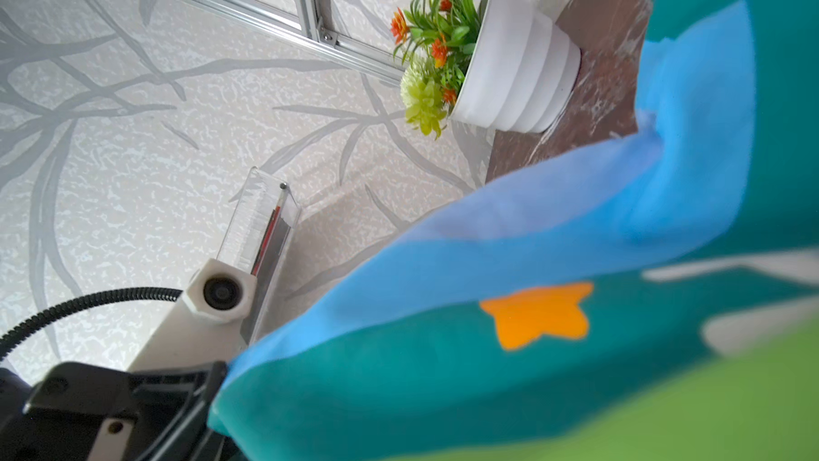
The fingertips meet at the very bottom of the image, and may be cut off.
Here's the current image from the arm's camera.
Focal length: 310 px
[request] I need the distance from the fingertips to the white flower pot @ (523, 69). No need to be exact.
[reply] 34 cm
